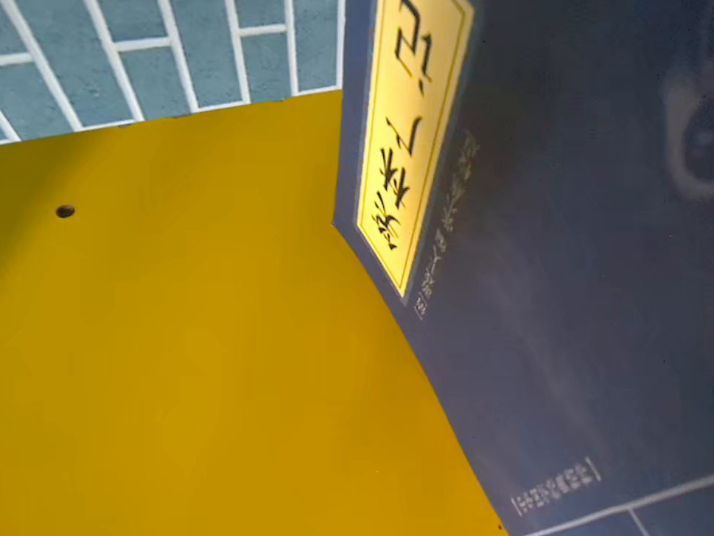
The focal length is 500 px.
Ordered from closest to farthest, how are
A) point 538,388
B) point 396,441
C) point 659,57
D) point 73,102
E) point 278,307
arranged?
point 659,57, point 538,388, point 396,441, point 278,307, point 73,102

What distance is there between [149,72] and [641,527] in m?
0.431

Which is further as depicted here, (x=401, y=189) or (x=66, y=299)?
(x=66, y=299)

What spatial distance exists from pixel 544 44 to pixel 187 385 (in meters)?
0.147

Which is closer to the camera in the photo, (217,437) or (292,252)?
(217,437)

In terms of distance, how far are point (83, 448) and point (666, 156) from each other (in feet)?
0.564

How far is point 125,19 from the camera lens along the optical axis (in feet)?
1.265

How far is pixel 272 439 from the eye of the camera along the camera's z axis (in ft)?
0.543

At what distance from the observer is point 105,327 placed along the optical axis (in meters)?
0.186

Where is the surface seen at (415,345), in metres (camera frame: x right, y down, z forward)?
(0.021, 0.025, 0.165)

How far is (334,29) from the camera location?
43.8 centimetres

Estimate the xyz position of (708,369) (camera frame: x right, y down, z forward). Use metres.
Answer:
(0.047, 0.013, 0.059)

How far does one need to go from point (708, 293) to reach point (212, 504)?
0.146m

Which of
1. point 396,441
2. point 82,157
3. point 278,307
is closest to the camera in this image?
point 396,441

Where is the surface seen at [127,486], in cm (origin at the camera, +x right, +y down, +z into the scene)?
(-6.5, 6.1, 15.8)

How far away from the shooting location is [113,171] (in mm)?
221

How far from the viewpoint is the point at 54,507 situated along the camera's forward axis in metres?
0.156

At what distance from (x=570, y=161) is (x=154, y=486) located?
14.6 cm

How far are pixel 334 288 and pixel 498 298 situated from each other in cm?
9.8

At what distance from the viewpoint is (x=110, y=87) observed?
42.2 cm

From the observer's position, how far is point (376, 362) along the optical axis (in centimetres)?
18.0

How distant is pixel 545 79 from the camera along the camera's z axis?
74 mm

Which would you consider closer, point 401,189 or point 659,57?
point 659,57
